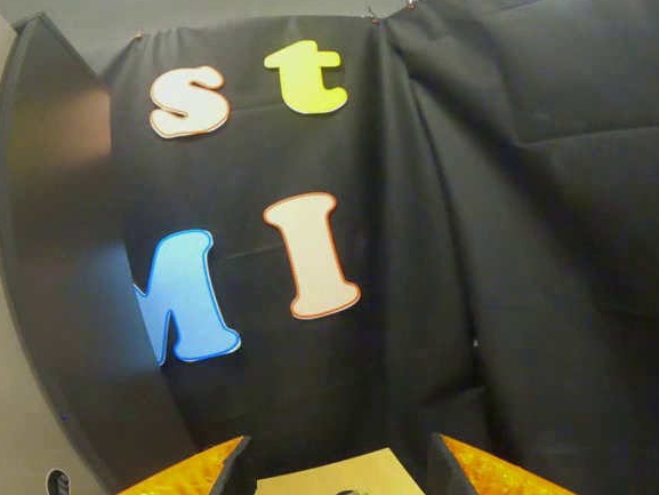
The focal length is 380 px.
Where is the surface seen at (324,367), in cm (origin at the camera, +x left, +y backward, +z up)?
(1.2, -81.9, -31.9)

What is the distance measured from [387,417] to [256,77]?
1.08 m

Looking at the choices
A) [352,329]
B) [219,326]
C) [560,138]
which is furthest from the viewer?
[352,329]

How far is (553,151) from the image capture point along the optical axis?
1.875 feet

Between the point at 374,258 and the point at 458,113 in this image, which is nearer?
the point at 458,113

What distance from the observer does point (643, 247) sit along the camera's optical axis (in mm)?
446

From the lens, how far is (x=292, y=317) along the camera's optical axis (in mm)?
811

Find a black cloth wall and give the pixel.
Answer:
[609,252]

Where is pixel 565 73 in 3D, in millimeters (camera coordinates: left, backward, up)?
(-444, -526, 402)

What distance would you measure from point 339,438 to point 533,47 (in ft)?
3.71

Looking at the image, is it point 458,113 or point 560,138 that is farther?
point 458,113

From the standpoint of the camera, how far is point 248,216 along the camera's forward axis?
0.81 meters

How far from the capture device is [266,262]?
81.2 centimetres

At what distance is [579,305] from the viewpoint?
0.55 meters

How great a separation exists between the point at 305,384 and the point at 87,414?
603 mm

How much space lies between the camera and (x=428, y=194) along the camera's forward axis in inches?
31.97

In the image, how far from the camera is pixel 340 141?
882 mm

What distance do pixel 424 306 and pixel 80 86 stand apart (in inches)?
33.11
